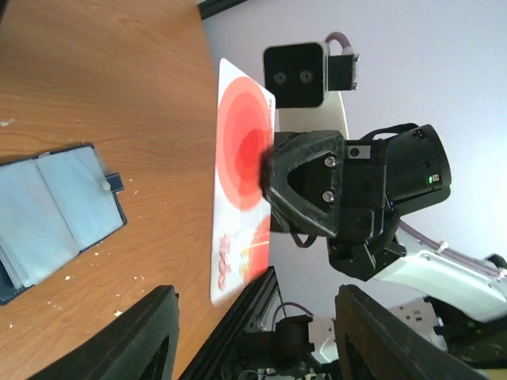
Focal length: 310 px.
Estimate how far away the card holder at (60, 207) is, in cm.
28.5
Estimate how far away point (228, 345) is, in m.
0.533
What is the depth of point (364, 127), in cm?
75.8
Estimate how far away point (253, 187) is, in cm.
14.0
